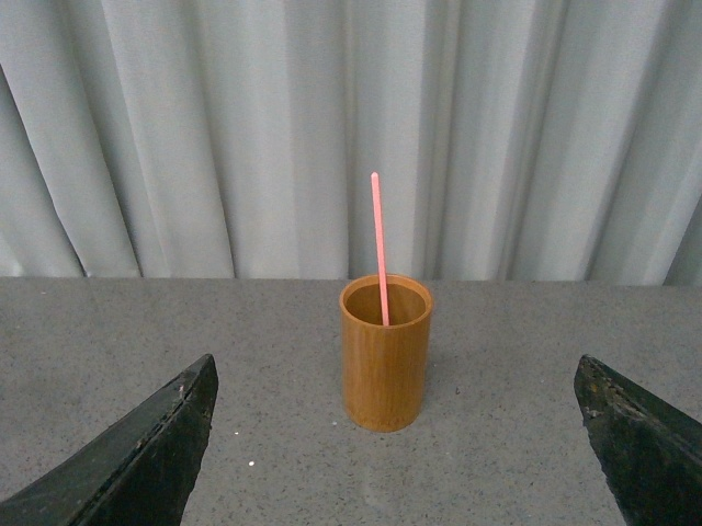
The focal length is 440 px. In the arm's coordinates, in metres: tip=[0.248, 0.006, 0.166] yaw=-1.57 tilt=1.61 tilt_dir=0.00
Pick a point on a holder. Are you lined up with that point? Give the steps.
Holder: at (384, 353)
Going straight down, the gripper lands: below the picture
Offset right in the picture ≈ 0.014 m
Offset up in the picture ≈ 0.210 m
Picture right, in the arm's axes = (cos(yaw), sin(yaw)) = (cos(-1.57), sin(-1.57)) = (0.001, -1.000)
Picture up, in the arm's axes = (-sin(yaw), cos(yaw)) = (1.000, 0.001)
Move = offset right × picture right + offset up × picture up = 0.014 × (0.001, -1.000) + 0.210 × (1.000, 0.001) = (0.210, -0.014) m
New position = tip + move = (0.248, 0.006) + (0.210, -0.014) = (0.458, -0.008) m
Distance to move = √(0.210² + (-0.014)²) = 0.210 m
Lined up (within 0.02 m)? 0.210 ≥ 0.02, so no
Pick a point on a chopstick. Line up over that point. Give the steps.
Chopstick: at (378, 244)
Going straight down, the gripper lands: below the picture
Offset right in the picture ≈ 0.015 m
Offset up in the picture ≈ 0.295 m
Picture right, in the arm's axes = (cos(yaw), sin(yaw)) = (cos(-1.57), sin(-1.57)) = (0.001, -1.000)
Picture up, in the arm's axes = (-sin(yaw), cos(yaw)) = (1.000, 0.001)
Move = offset right × picture right + offset up × picture up = 0.015 × (0.001, -1.000) + 0.295 × (1.000, 0.001) = (0.295, -0.015) m
New position = tip + move = (0.248, 0.006) + (0.295, -0.015) = (0.543, -0.009) m
Distance to move = √(0.295² + (-0.015)²) = 0.295 m
Already lined up (within 0.02 m)? 0.295 ≥ 0.02, so no
